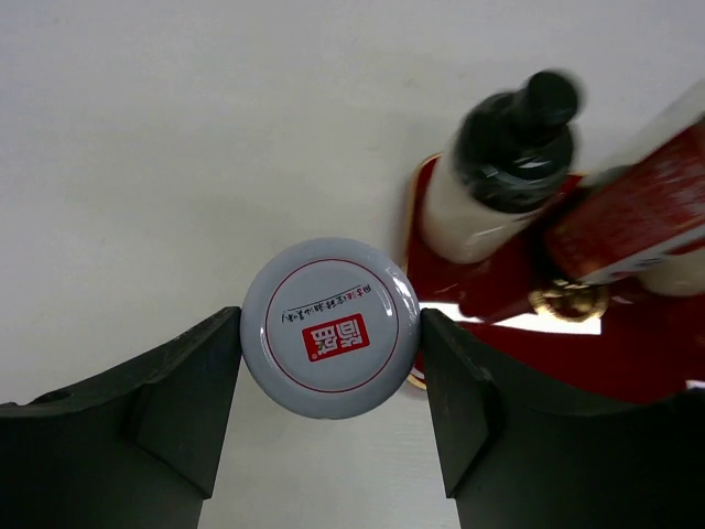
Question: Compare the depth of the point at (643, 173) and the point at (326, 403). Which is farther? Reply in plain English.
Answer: The point at (643, 173) is more distant.

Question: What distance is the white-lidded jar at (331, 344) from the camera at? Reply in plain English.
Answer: The camera is 14.1 centimeters from the white-lidded jar at (331, 344).

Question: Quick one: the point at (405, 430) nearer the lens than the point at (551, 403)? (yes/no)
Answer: No.

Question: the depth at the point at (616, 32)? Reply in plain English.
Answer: The depth is 36.0 centimeters.

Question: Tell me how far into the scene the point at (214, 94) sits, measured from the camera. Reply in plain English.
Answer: Roughly 33.8 centimeters from the viewpoint.

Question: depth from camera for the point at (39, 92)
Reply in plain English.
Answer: About 33.6 centimeters.

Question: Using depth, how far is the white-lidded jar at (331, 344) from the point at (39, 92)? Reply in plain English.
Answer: About 34.9 centimeters apart.

